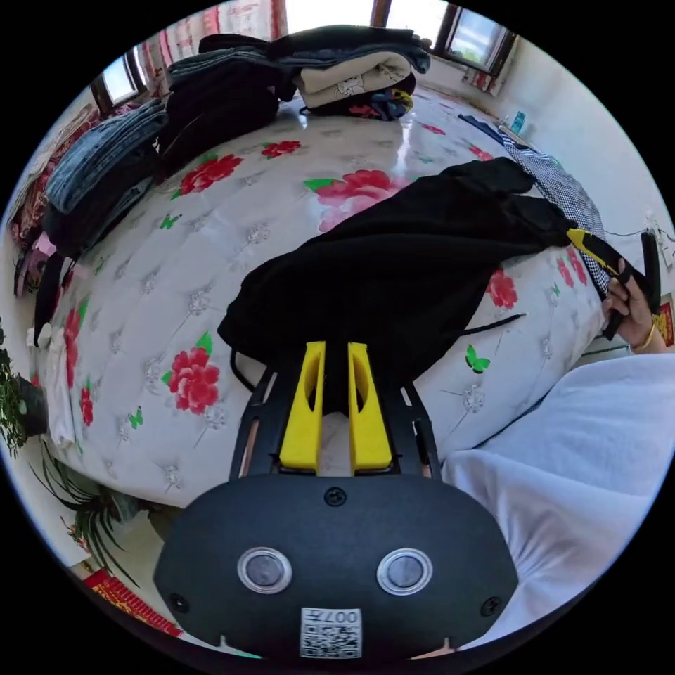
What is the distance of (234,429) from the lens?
9.60 inches

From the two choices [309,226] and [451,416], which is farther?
[309,226]

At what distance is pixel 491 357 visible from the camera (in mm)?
275

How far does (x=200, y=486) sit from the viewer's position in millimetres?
220

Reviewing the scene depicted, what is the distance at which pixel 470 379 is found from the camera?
0.267 m

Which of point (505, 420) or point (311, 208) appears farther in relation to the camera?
point (311, 208)

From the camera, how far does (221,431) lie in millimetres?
242

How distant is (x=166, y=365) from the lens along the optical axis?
260 millimetres

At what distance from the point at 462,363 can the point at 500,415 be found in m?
0.125

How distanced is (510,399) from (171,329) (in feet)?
1.978

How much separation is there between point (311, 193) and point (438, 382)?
0.415 m

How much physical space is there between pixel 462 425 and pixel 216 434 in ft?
1.211

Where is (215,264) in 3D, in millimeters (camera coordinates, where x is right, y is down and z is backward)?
(-219, -137, -293)

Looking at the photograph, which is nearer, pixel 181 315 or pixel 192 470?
pixel 192 470

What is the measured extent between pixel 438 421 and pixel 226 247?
452 millimetres

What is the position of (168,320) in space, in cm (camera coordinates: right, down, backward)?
(-30.5, -3.9, -27.3)

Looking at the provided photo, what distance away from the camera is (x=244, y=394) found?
0.844 ft

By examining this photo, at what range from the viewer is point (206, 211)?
31.7 cm

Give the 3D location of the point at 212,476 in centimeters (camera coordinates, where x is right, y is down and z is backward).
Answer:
(-19.6, 20.6, -22.5)

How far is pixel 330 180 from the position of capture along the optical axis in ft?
1.108

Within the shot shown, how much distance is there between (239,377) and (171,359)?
141 mm
